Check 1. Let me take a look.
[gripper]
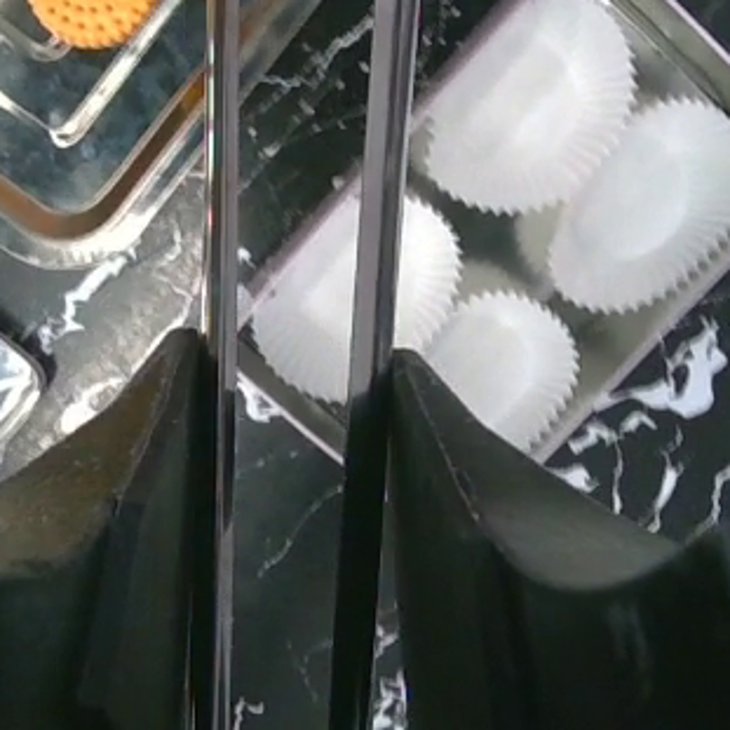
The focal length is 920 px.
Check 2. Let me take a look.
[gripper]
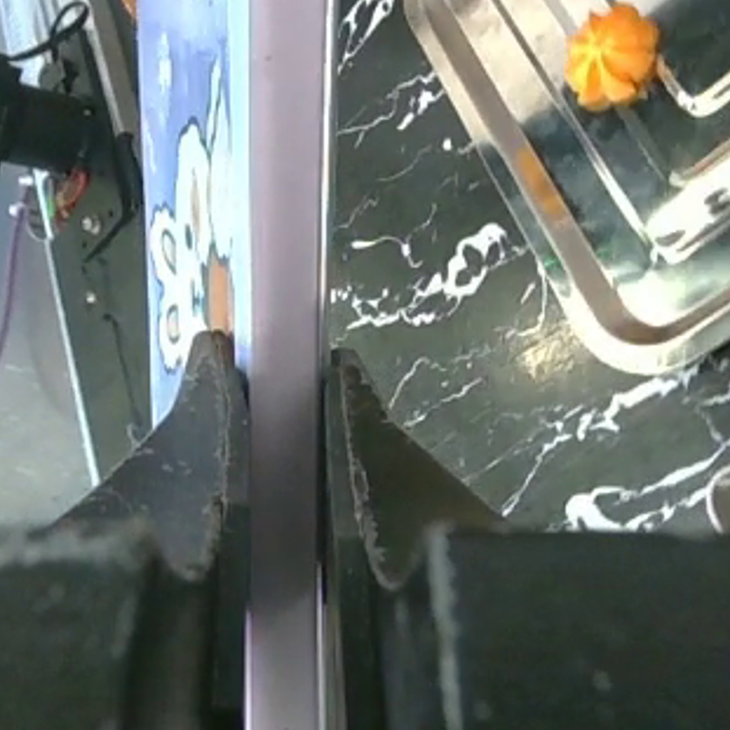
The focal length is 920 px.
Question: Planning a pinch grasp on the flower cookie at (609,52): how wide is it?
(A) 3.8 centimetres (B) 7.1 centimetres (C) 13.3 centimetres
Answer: (A)

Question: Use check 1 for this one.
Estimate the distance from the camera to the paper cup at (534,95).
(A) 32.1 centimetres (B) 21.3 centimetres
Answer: (A)

